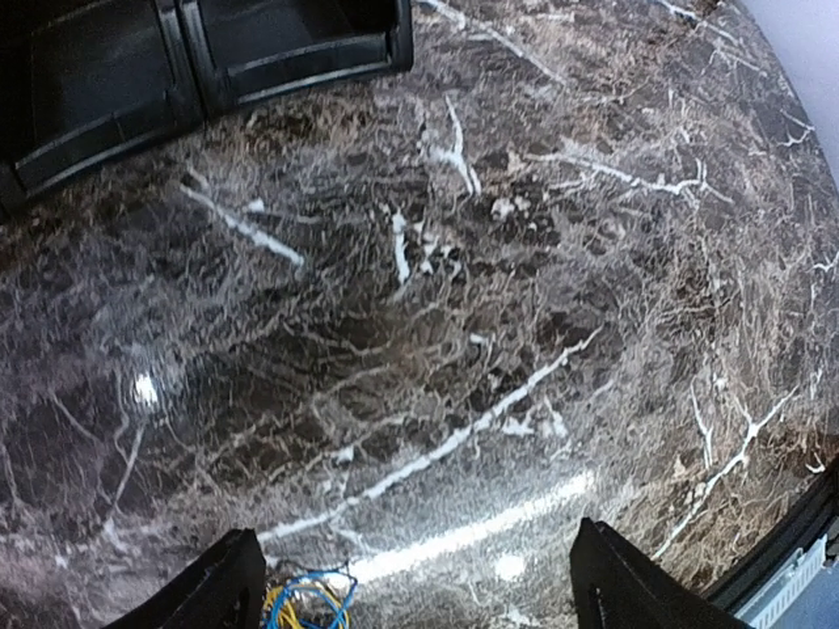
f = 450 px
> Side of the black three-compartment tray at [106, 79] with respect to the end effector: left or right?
Left.
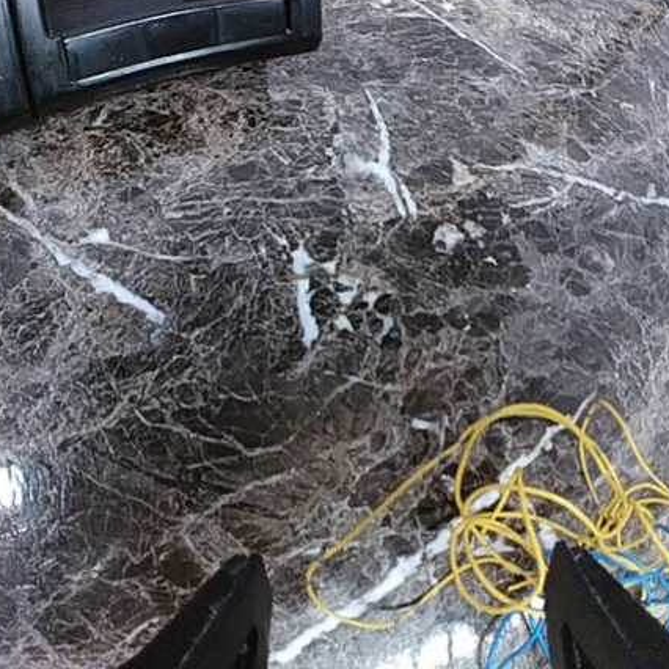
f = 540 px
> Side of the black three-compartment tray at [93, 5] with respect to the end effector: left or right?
Left.
